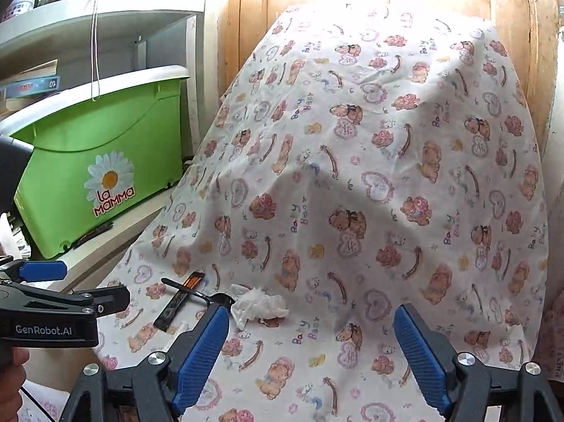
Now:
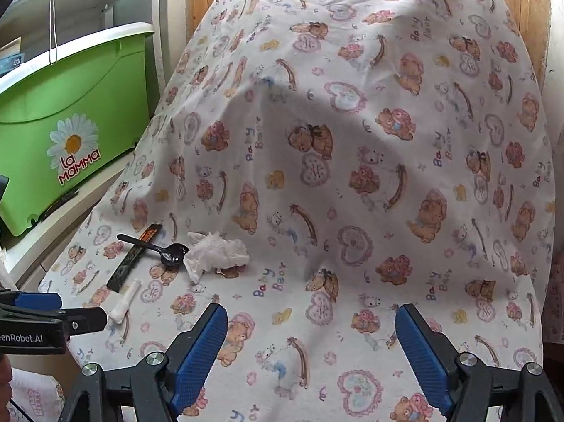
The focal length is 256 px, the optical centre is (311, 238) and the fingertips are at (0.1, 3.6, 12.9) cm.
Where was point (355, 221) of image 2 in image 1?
[378, 286]
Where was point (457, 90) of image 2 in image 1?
[467, 172]
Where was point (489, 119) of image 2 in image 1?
[493, 195]
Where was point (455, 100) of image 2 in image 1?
[465, 183]
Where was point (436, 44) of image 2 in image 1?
[453, 128]
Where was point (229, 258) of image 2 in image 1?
[271, 311]
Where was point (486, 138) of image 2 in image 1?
[490, 213]
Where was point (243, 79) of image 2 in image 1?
[290, 159]
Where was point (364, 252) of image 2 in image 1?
[384, 310]
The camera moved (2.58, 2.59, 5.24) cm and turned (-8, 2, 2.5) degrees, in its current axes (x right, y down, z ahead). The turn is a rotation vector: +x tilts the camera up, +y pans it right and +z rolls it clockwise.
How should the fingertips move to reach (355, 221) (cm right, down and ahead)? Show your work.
Match in image 1: (378, 286)
Lens distortion: too large to triangulate
Depth by eye ≈ 21.5 cm
Right of the camera = (x − centre x) × depth / focal length = (355 − 311) × 21.5 / 256 = 3.7 cm
Down from the camera = (y − centre y) × depth / focal length = (221 − 238) × 21.5 / 256 = -1.4 cm
From the fingertips = (right, down, depth) − fingertips = (3.7, -1.4, 21.5) − (0.1, 3.6, 12.9) = (3.6, -5.0, 8.6) cm
Between the fingers? no
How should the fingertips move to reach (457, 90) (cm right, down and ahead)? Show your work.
Match in image 1: (467, 172)
Lens distortion: too large to triangulate
Depth by eye ≈ 18.3 cm
Right of the camera ≈ 13.7 cm
Down from the camera ≈ -14.1 cm
From the fingertips = (right, down, depth) − fingertips = (13.7, -14.1, 18.3) − (0.1, 3.6, 12.9) = (13.6, -17.7, 5.4) cm
Between the fingers? no
